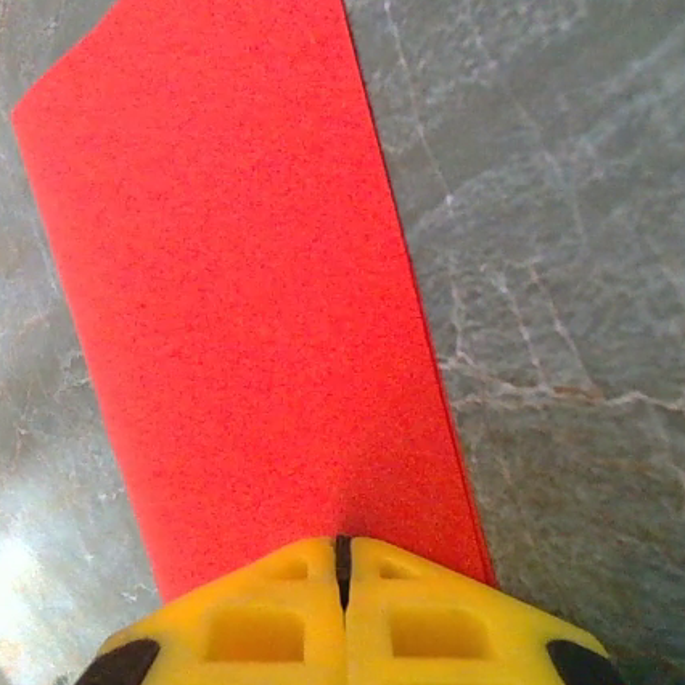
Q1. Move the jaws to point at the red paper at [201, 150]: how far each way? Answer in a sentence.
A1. To line the gripper up with the red paper, it should move 23 mm to the left and 56 mm up.

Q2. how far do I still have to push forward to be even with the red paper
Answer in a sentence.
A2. The approach depth from the fingertips to the red paper is about 27 mm.

